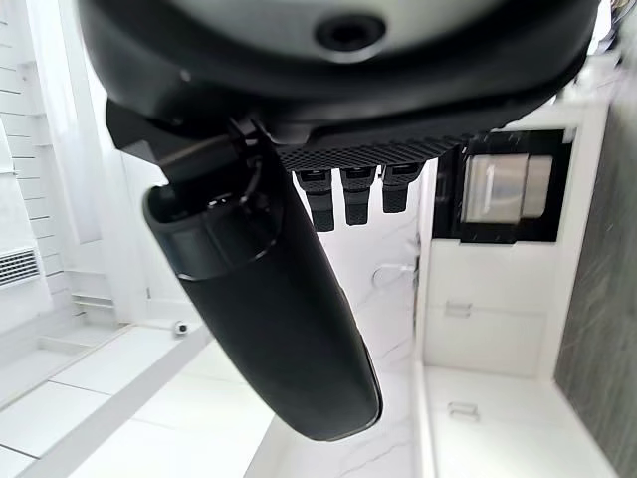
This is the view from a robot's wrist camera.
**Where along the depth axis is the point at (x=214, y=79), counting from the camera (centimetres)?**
~4.6 cm

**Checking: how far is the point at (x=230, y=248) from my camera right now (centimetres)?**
~6.1 cm

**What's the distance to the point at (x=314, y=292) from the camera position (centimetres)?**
~7.2 cm

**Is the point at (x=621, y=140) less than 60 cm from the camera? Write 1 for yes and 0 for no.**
0

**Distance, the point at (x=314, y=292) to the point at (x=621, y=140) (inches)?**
~64.7 in

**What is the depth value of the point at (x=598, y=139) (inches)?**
~49.0 in

